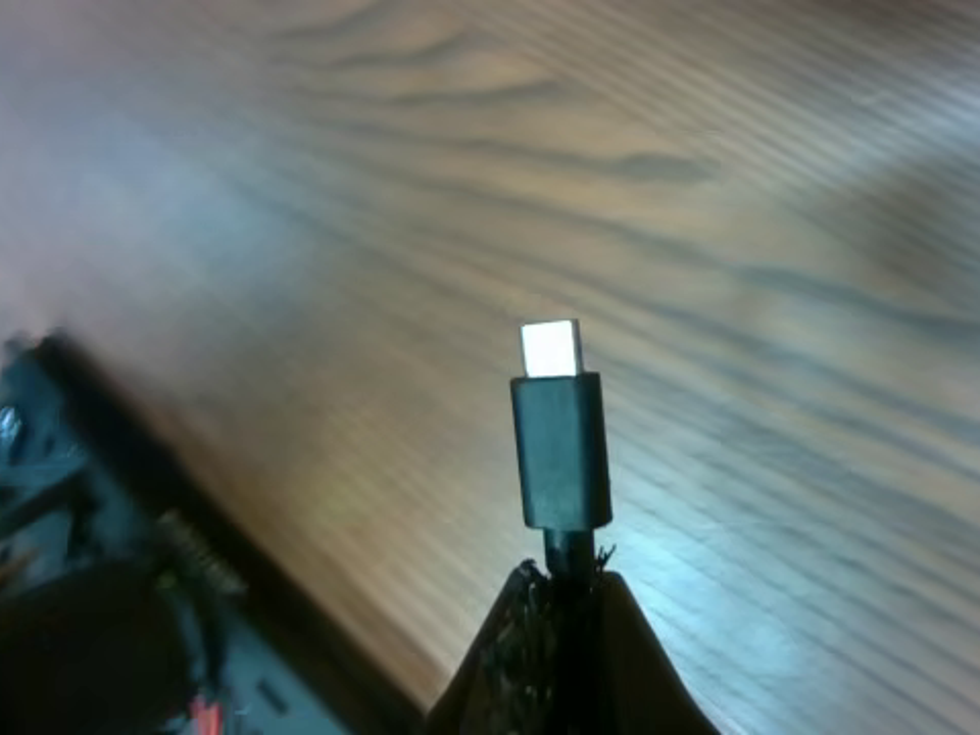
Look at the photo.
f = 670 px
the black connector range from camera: 8.9 cm
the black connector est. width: 1.2 cm
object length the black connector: 3.5 cm
